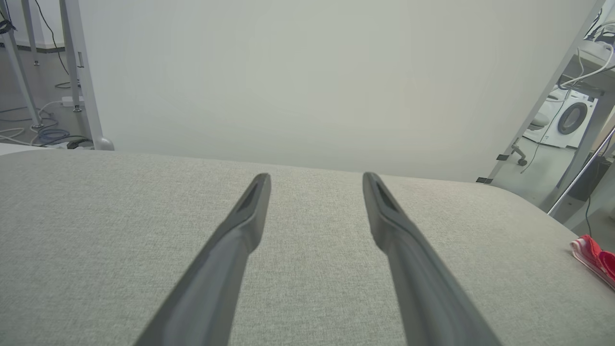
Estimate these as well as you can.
**Question:** If I'm looking through this camera, how far away is the point at x=198, y=193?
**Answer:** 12.3 in

**Question:** I'd like the distance from the camera to the point at x=524, y=254.
**Answer:** 13.4 in

**Question:** which of the point at x=352, y=56 and the point at x=82, y=198 does the camera see from farther away
**Answer:** the point at x=352, y=56

**Question:** Work out how far the point at x=456, y=234 is from the camera's viewpoint.
**Answer:** 13.6 in

**Question:** Looking at this photo, what's the depth of the point at x=266, y=125?
**Answer:** 24.9 in

**Question:** From the camera, how far is the point at x=94, y=183?
**Answer:** 11.6 in

